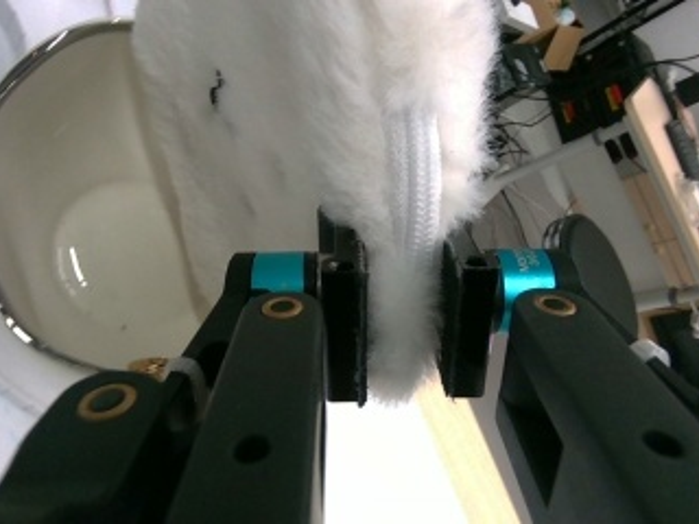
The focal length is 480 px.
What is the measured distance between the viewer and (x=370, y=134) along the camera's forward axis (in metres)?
0.094

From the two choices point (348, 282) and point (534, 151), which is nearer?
point (348, 282)

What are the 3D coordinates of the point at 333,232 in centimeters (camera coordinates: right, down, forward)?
(-0.3, -0.6, 10.1)

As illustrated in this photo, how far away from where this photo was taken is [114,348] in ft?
0.640

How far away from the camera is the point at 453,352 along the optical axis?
9.4cm

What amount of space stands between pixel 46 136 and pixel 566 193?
239.3 cm

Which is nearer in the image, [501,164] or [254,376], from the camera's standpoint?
[254,376]

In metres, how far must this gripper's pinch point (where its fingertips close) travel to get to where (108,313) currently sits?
0.144

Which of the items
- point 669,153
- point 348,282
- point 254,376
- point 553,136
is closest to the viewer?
point 254,376

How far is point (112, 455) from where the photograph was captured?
0.051 m

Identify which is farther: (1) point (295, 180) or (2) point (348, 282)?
(1) point (295, 180)

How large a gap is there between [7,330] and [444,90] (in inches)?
6.88

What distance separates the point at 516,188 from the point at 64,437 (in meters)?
2.044

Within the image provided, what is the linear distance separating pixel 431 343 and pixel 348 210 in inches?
1.32

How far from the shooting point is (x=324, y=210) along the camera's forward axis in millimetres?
103

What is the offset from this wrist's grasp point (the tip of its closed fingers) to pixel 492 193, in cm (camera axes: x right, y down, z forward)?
(49.2, -25.0, 154.6)

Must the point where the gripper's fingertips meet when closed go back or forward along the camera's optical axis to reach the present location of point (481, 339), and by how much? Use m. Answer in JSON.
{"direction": "back", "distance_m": 0.022}

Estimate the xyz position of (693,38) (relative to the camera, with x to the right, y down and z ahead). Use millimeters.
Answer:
(1543, -1005, 2102)

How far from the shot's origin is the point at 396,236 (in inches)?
3.82

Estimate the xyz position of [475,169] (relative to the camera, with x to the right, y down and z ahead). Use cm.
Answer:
(2.7, -2.0, 10.2)

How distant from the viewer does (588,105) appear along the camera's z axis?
2270 millimetres

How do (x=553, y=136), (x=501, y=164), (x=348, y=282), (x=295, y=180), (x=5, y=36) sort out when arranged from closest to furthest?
(x=348, y=282) → (x=295, y=180) → (x=5, y=36) → (x=501, y=164) → (x=553, y=136)

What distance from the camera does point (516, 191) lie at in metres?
1.937

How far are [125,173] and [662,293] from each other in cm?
164.8

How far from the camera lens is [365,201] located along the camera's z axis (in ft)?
0.319

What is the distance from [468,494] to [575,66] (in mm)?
2492

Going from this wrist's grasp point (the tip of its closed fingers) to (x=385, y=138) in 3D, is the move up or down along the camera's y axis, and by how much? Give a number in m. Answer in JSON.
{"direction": "up", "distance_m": 0.033}
